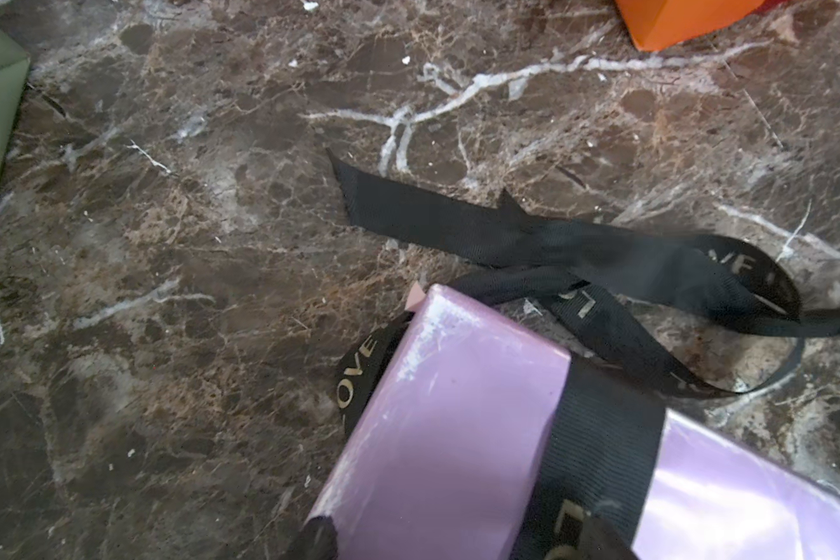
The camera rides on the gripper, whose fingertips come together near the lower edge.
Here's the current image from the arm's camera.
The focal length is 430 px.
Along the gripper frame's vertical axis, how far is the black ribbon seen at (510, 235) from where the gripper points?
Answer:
2.6 cm up
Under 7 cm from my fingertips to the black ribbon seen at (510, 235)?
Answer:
Nope
